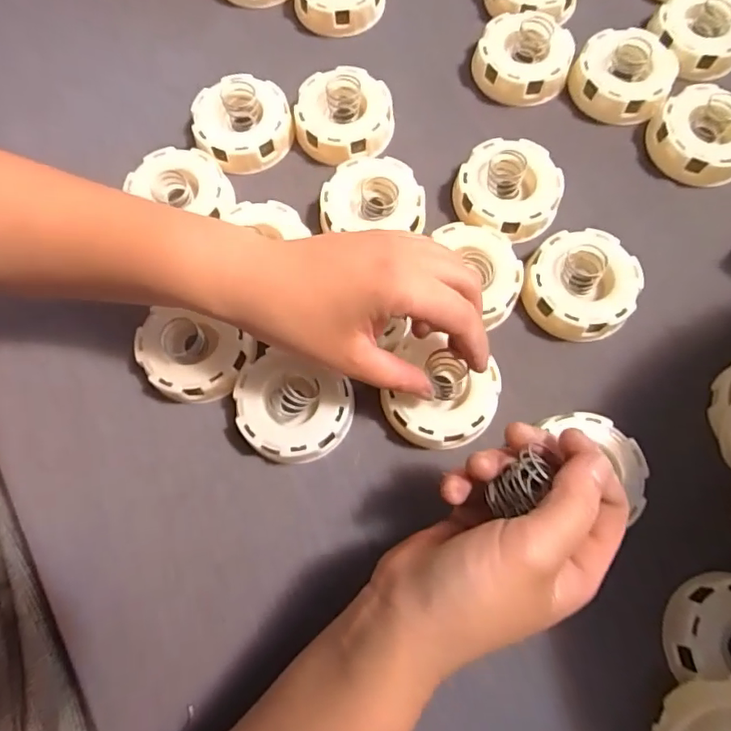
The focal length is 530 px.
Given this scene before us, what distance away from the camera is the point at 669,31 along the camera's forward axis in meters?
0.371

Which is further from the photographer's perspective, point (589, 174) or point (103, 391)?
point (589, 174)

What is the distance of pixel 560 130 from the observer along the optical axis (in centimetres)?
37.2

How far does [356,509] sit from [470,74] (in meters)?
0.316

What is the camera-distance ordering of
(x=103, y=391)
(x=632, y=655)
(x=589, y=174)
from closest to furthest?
(x=632, y=655) → (x=103, y=391) → (x=589, y=174)

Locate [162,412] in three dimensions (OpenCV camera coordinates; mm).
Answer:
(-121, 28, 318)

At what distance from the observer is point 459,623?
0.607ft

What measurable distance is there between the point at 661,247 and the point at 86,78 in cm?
43.4

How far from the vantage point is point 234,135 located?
1.157 ft

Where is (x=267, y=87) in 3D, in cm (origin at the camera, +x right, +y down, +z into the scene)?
(-6.6, -18.8, 35.9)

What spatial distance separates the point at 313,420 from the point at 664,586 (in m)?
0.207

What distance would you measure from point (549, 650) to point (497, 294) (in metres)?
0.198

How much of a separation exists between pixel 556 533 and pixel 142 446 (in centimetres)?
23.7

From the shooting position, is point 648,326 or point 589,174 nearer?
point 648,326

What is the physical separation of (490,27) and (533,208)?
0.151m

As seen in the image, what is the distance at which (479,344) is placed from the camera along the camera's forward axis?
10.03 inches

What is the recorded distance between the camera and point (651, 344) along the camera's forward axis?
32.3 centimetres

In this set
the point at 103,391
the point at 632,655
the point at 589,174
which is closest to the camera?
the point at 632,655

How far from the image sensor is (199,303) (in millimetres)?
246

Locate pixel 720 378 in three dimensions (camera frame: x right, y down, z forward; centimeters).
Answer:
(20.5, 0.8, 30.7)

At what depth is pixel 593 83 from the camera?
35.9cm

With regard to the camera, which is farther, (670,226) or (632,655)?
(670,226)

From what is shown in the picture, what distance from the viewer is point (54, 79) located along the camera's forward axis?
1.359 feet
